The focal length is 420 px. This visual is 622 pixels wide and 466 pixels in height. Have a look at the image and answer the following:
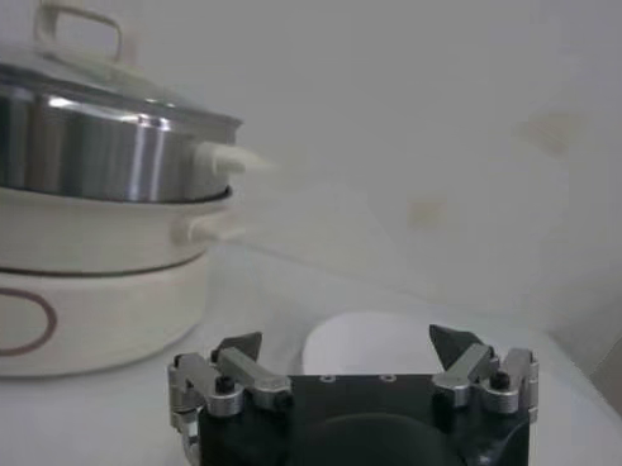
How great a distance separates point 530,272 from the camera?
672 mm

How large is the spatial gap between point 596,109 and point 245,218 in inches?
22.92

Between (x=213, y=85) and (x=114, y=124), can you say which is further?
(x=213, y=85)

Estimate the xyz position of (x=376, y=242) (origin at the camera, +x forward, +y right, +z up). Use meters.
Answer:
(0.703, 0.112, -0.016)

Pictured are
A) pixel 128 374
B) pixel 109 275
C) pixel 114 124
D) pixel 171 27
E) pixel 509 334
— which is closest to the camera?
pixel 114 124

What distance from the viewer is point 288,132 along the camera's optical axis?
0.704m

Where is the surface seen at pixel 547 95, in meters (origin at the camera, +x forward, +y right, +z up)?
(0.619, 0.361, 0.209)

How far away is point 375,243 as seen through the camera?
2.306ft

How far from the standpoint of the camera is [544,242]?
660mm

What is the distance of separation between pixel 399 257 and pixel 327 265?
0.406ft

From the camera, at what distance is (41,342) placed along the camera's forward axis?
30.4 cm

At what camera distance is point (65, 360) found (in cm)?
31.6

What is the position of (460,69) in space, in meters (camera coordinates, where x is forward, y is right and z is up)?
(0.634, 0.230, 0.252)

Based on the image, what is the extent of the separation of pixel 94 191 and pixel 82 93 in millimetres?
63

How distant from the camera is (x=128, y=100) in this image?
0.928ft

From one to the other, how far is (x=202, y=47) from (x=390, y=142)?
1.176 ft

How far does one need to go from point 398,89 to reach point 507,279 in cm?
35.9

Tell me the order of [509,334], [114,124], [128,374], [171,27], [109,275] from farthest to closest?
[171,27] > [509,334] > [128,374] > [109,275] > [114,124]

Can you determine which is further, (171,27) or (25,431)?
(171,27)

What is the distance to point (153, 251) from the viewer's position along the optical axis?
1.081ft

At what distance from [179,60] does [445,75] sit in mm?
445

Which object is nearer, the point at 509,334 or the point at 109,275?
the point at 109,275

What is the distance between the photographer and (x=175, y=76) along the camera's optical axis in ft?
2.403
